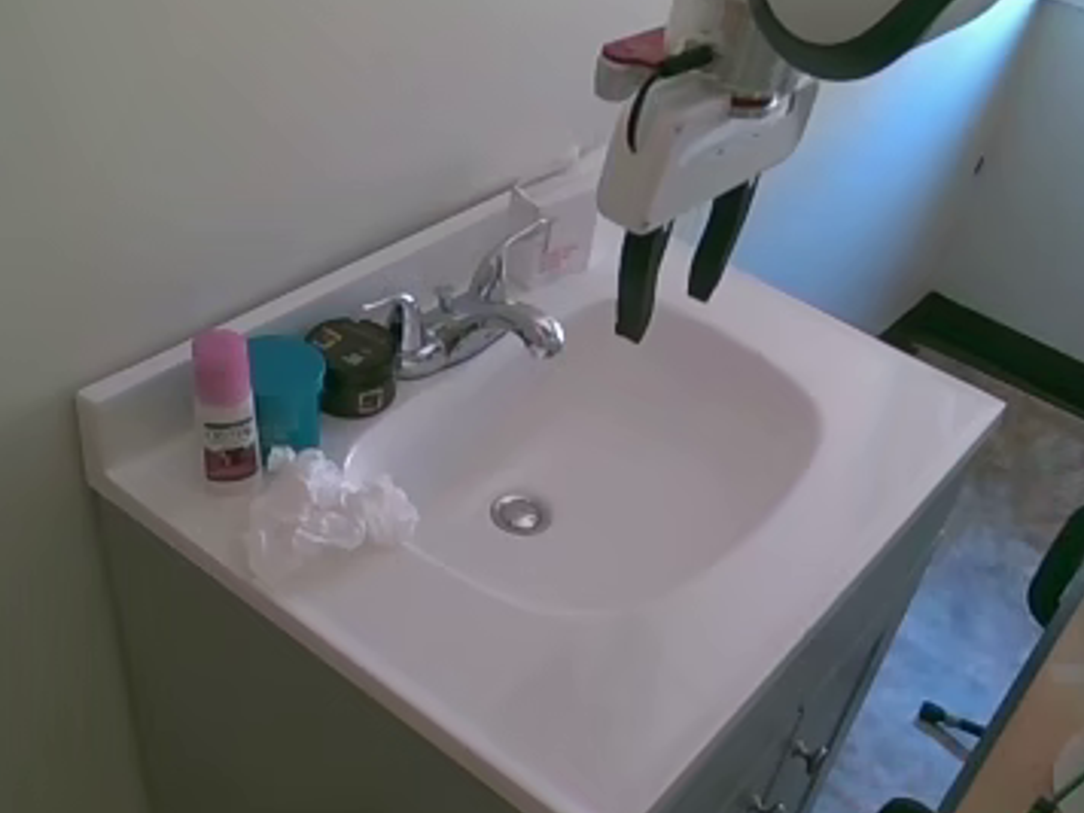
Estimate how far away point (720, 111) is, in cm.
69.4
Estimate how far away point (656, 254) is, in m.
0.74
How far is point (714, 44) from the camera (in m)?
0.67
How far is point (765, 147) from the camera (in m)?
0.77
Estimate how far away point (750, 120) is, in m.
0.74
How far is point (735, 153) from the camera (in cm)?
74.2
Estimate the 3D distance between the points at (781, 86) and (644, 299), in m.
0.15
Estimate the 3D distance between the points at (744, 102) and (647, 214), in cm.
9.2
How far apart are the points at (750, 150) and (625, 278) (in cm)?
11.2
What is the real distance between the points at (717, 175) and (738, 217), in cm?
8.3
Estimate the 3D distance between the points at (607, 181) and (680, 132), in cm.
4.9
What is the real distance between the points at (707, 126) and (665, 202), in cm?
5.0
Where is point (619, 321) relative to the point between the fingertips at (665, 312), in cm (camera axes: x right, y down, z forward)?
-3.3, 1.2, -3.4
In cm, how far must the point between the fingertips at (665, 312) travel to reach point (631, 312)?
5.4
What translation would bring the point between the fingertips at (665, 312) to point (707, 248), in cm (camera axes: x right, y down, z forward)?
3.0, -4.5, 0.4
